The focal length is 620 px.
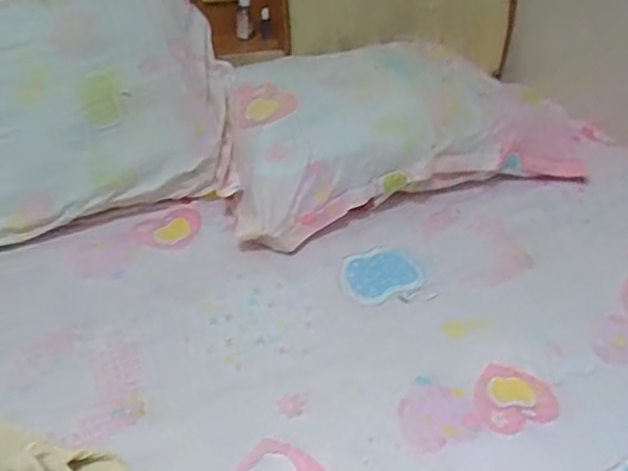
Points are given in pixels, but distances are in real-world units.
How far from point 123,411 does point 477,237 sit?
23.56 inches

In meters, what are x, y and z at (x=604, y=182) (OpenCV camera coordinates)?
(0.560, -0.102, 1.204)

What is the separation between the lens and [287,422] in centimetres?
71.1

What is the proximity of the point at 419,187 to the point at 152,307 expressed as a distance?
501 mm

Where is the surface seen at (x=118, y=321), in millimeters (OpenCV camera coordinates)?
(-248, 108, 790)

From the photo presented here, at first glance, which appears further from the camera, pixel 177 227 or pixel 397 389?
pixel 177 227

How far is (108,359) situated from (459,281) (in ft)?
1.63

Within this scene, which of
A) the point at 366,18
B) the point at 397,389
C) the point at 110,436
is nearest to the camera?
the point at 110,436

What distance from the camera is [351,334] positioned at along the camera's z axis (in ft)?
2.69

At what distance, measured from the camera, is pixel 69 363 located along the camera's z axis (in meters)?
0.74

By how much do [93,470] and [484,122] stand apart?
2.760ft

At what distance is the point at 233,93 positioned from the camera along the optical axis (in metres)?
1.07

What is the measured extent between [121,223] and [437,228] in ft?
1.63

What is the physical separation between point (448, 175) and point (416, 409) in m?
0.48

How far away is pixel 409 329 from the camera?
83.7 centimetres

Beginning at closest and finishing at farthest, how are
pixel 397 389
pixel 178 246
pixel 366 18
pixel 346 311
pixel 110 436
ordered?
pixel 110 436 → pixel 397 389 → pixel 346 311 → pixel 178 246 → pixel 366 18

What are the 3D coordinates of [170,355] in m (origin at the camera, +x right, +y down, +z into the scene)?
(-0.175, 0.147, 0.765)

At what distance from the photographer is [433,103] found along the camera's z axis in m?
1.09

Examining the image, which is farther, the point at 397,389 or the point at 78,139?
the point at 78,139

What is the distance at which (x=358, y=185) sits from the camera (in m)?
1.00

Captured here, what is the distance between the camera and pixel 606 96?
1.44m

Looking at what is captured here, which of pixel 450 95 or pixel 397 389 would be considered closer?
pixel 397 389

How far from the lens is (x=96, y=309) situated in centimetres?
80.3
